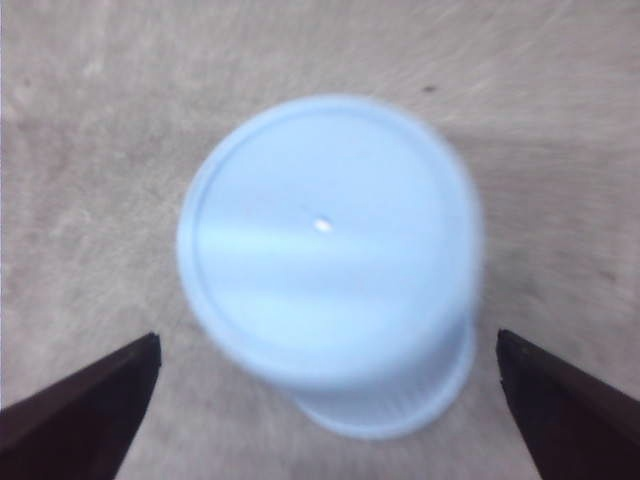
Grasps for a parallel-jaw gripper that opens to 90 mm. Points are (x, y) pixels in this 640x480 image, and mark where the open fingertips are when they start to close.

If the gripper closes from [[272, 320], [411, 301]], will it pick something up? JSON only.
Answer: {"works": false, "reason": "too_narrow"}

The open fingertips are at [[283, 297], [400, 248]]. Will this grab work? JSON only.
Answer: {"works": false, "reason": "too_narrow"}

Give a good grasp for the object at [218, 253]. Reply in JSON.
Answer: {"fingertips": [[194, 340], [486, 205]]}

